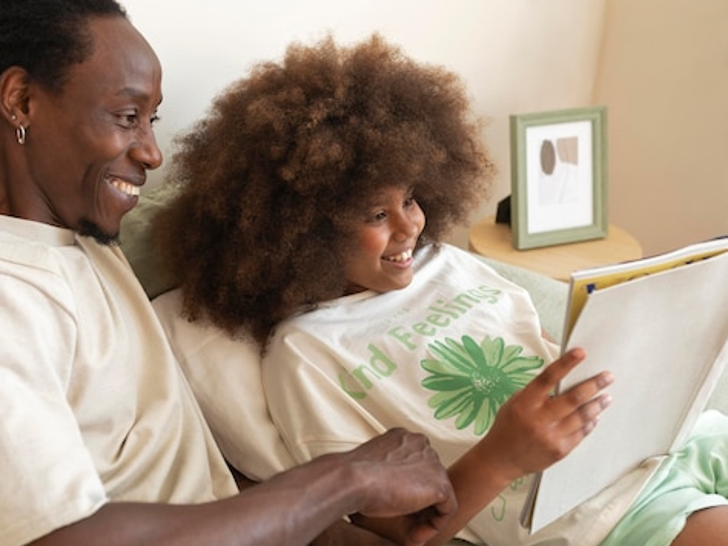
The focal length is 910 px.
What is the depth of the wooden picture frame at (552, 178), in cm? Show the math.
Opposite edges: (557, 110), (556, 246)
Physical size ≈ 34.4 cm
Apparent size = √((557 - 556)² + (246 - 110)²) = 136 px
Depth = focal length · physical size / apparent size = 910 · 34.4 / 136 = 230.2 cm
